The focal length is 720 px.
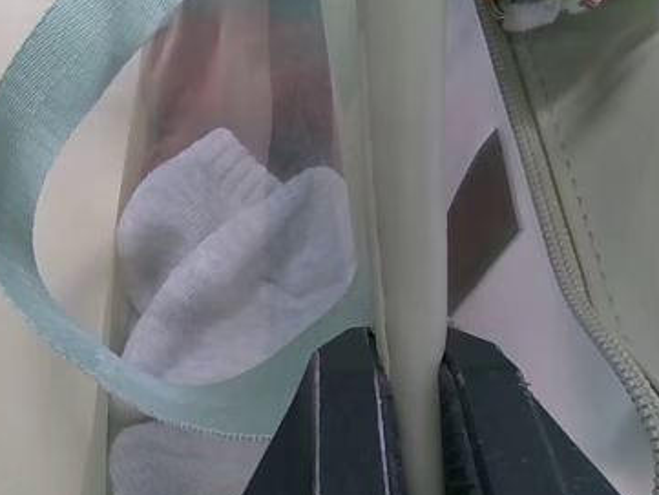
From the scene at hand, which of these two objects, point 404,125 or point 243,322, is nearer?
point 404,125

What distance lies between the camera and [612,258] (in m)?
0.115

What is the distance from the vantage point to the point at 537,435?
2.65 inches

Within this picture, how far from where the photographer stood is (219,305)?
0.571 ft

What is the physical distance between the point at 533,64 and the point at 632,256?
1.64 inches

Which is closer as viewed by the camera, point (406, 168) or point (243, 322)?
point (406, 168)

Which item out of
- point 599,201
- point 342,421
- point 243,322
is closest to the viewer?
point 342,421

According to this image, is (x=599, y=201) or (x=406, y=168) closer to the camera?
(x=406, y=168)

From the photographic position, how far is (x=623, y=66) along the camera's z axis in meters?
0.133

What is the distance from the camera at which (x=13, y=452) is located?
167mm

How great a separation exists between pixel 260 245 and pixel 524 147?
2.73 inches

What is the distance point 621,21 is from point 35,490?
16.0 centimetres

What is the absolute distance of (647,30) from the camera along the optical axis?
0.136 meters

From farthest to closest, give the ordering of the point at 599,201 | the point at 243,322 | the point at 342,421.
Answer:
the point at 243,322 > the point at 599,201 > the point at 342,421

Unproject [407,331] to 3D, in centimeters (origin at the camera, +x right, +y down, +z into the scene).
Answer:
(0.9, 0.9, 8.0)

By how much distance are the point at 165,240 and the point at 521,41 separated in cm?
10.5

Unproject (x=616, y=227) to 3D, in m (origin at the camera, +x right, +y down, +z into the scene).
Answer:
(0.047, -0.003, 0.118)

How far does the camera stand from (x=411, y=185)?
0.087 metres

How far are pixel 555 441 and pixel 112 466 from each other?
13.3 centimetres

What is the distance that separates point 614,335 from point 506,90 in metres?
0.052

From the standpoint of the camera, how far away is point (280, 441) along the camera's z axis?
6.8cm

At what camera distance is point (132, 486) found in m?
0.166

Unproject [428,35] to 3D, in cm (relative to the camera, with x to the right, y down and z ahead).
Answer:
(1.2, -2.7, 9.4)
